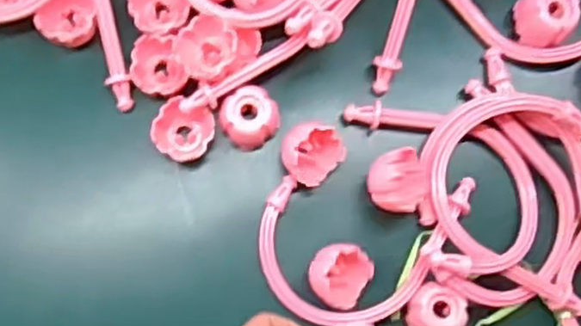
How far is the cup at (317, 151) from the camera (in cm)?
56.7
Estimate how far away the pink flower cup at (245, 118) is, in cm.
56.6
